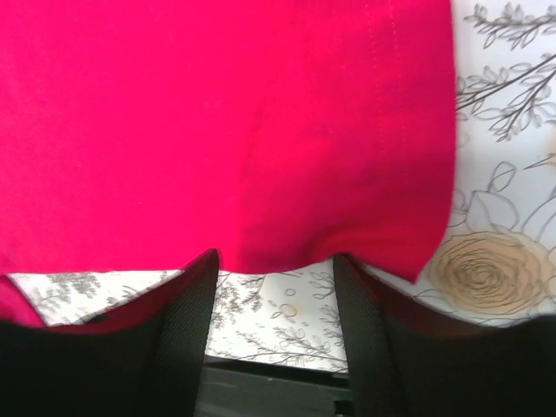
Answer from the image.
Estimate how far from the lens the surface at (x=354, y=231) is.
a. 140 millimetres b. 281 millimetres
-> a
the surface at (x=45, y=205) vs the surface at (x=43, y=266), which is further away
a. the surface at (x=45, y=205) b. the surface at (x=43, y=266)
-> b
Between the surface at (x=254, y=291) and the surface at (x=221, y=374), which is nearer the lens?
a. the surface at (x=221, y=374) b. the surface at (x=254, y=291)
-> b
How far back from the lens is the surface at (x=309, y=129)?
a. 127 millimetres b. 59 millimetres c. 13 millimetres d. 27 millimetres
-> a
